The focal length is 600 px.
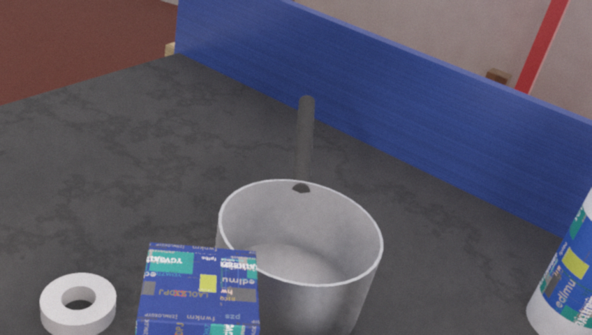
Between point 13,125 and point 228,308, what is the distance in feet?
2.032

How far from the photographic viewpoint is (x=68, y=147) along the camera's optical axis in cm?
81.7

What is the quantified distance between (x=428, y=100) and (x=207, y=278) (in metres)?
0.612

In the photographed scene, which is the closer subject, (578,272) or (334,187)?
(578,272)

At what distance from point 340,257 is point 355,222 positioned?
55 mm

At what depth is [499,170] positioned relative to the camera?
877 mm

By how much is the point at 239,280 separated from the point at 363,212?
1.000 ft

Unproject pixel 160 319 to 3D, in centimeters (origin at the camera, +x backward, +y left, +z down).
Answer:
(-33.4, 7.6, 8.5)

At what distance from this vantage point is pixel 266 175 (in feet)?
2.795

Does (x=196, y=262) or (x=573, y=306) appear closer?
(x=196, y=262)

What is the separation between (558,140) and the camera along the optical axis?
0.814m

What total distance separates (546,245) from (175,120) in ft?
1.890

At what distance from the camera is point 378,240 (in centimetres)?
62.4

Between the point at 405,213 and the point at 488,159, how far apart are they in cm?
15.6

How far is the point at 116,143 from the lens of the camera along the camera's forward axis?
84.9 centimetres

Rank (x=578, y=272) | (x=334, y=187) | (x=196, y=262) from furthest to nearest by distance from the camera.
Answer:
(x=334, y=187)
(x=578, y=272)
(x=196, y=262)

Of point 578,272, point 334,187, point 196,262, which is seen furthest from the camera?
point 334,187

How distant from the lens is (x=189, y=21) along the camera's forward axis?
3.645ft

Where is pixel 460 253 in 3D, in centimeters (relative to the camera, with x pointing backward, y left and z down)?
(-78.3, -21.5, 11.3)

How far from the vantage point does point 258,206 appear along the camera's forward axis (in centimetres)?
68.1

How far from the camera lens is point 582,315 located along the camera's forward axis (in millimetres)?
641

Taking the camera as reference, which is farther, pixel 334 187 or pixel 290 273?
pixel 334 187

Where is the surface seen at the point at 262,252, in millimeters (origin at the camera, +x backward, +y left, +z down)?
(-706, 39, 100)
